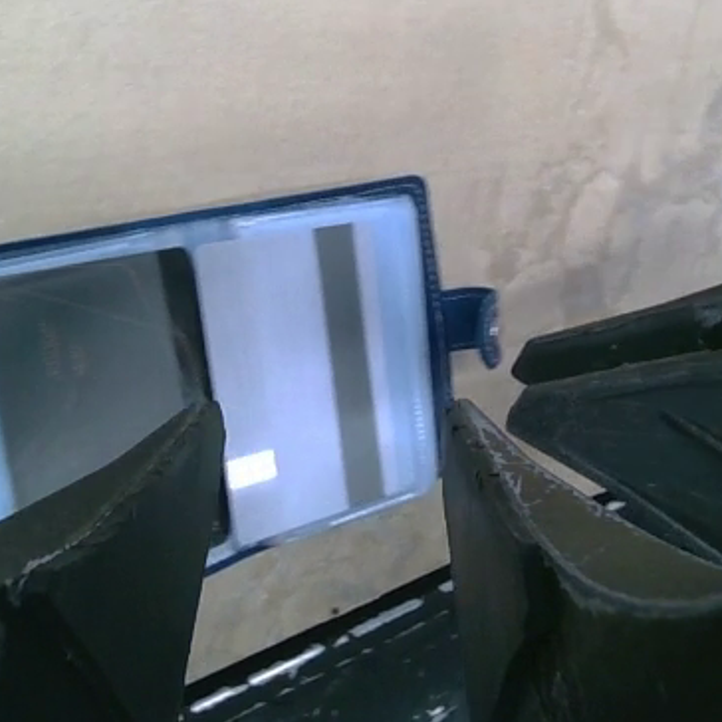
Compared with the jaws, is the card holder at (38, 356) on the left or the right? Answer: Left, I think.
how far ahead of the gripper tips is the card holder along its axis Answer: Something like 3.2 cm.
